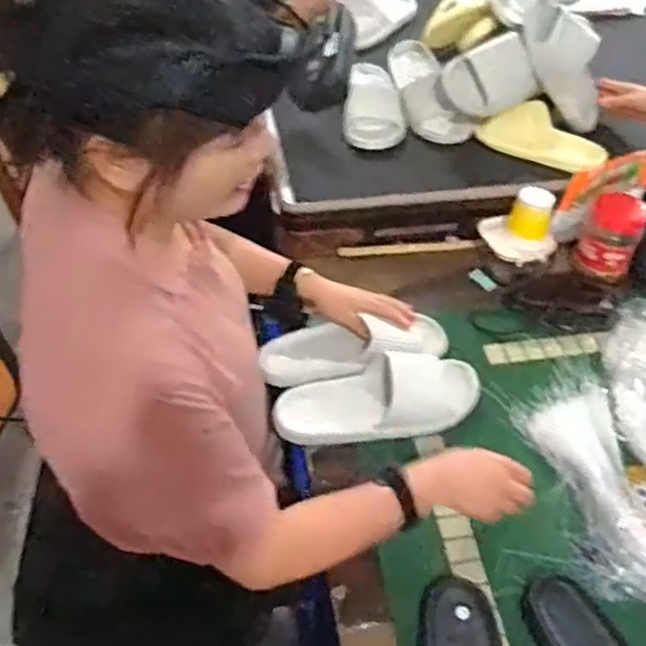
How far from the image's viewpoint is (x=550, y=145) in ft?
3.804

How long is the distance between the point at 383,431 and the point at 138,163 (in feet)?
1.571

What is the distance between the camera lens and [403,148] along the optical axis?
1219 millimetres

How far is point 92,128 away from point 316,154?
62.8cm

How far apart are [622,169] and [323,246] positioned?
0.478 meters

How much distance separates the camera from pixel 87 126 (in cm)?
60.2

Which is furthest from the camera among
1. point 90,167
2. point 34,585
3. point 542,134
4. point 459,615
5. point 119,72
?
point 542,134

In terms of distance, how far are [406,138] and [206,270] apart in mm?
557

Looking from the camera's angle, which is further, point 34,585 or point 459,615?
point 34,585

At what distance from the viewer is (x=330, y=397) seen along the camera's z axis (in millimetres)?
963

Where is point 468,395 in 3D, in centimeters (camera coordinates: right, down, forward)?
(19.6, 9.7, 94.6)

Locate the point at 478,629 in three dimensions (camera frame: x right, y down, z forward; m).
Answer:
(0.168, 0.331, 0.759)

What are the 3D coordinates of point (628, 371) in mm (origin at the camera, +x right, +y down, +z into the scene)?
(429, 68, 975)

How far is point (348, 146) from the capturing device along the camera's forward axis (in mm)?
1208

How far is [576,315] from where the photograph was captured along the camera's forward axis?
106.0 centimetres

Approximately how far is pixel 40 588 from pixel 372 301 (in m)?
0.624

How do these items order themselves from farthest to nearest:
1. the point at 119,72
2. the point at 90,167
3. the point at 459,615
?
the point at 459,615
the point at 90,167
the point at 119,72

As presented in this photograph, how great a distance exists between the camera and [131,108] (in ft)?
1.917

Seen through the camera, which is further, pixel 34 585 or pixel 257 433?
pixel 34 585

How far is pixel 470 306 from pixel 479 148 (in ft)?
0.980

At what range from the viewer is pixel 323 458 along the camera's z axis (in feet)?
3.061

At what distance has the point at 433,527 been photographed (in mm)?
848

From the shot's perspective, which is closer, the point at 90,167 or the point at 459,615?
the point at 90,167
